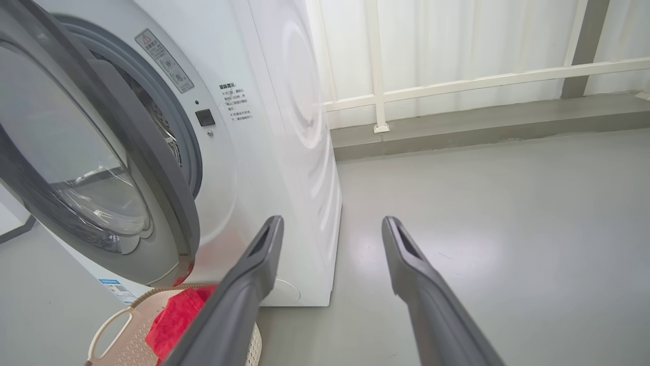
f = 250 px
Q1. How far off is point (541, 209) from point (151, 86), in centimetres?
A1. 97.6 centimeters

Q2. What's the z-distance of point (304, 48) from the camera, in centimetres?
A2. 54.2 centimeters

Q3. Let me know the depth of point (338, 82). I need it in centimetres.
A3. 122.2 centimeters

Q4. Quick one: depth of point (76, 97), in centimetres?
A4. 21.1 centimeters

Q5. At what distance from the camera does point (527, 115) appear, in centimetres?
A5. 109.9 centimeters

